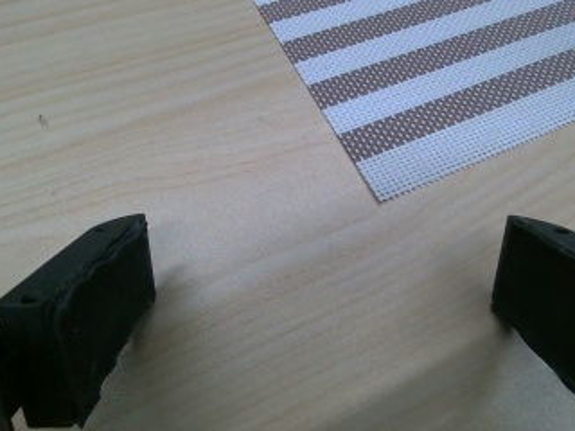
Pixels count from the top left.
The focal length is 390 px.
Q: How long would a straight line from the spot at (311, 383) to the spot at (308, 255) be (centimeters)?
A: It comes to 3.2 centimeters.
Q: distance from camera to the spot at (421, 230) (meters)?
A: Its depth is about 0.108 meters.
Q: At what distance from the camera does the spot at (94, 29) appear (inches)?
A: Around 5.7 inches.
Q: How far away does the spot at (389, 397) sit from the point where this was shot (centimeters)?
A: Estimated at 8.9 centimeters.
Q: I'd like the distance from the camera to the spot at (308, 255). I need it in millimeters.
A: The spot at (308, 255) sits about 105 millimeters away.
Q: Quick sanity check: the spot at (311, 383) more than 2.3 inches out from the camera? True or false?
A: true
